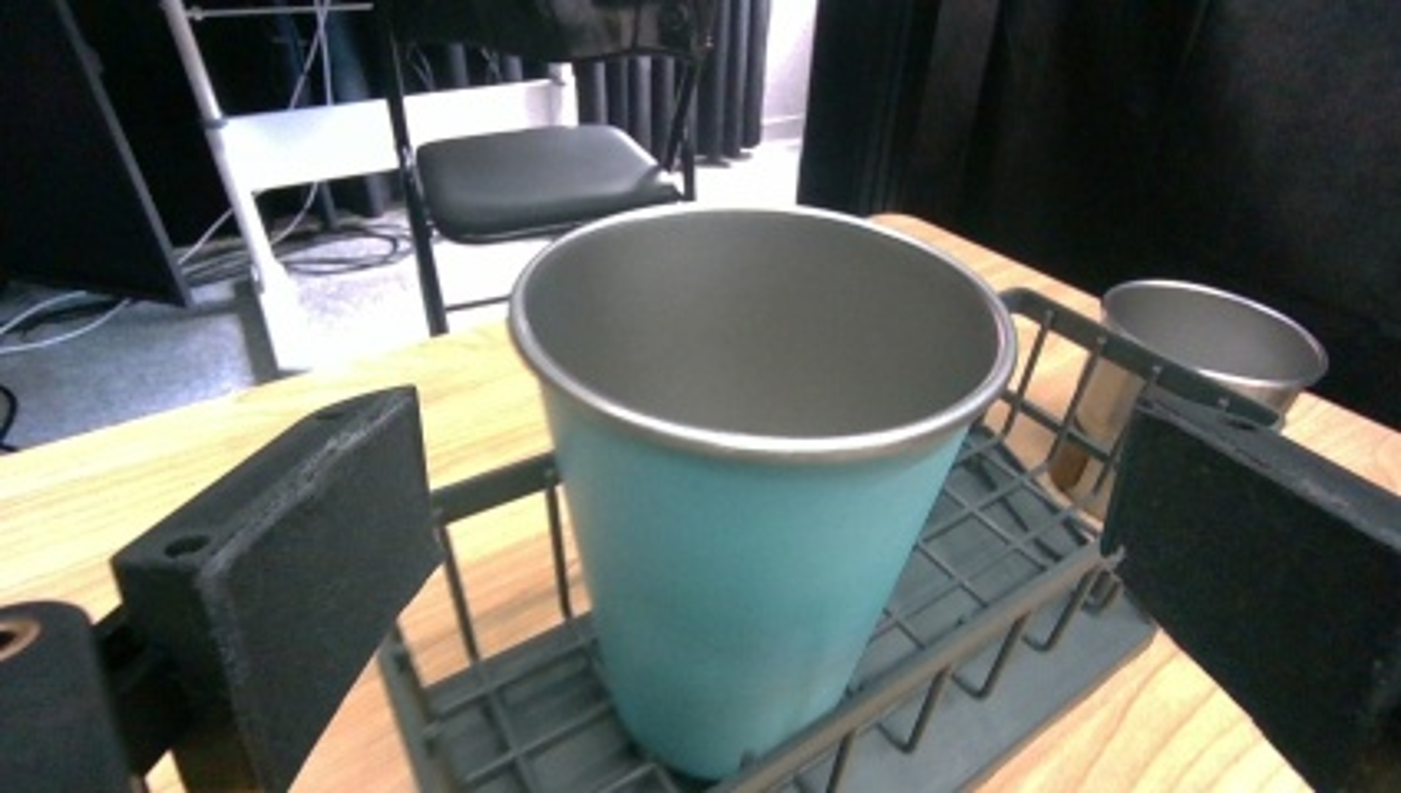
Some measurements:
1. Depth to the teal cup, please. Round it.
about 10 cm
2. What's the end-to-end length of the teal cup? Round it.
about 10 cm
